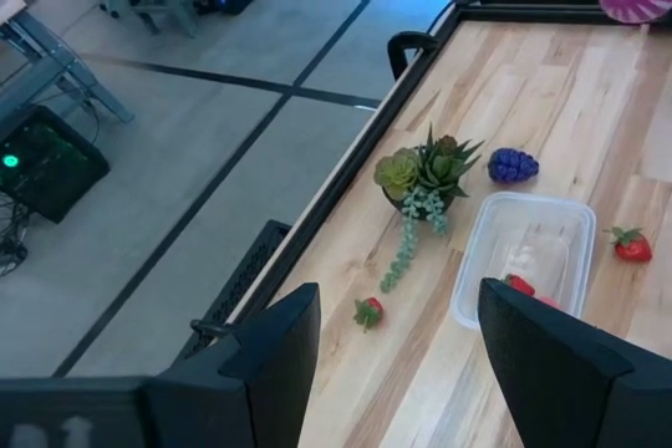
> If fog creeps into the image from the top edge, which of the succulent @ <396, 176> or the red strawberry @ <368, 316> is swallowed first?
the succulent
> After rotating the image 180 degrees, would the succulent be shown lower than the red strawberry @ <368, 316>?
yes
